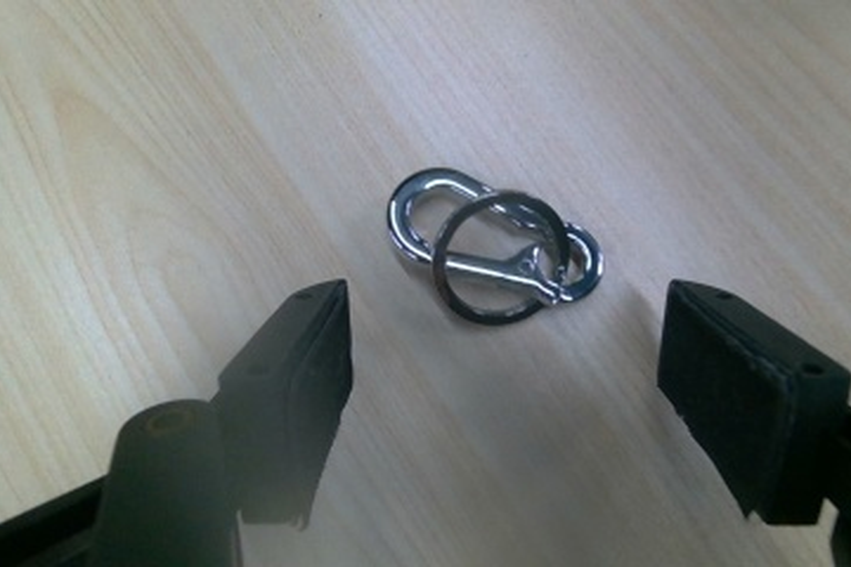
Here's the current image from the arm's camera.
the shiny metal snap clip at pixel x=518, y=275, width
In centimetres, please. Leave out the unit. 3.0
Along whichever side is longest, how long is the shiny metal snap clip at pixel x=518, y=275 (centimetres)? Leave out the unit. 4.7
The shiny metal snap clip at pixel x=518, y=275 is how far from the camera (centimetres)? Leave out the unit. 11.5
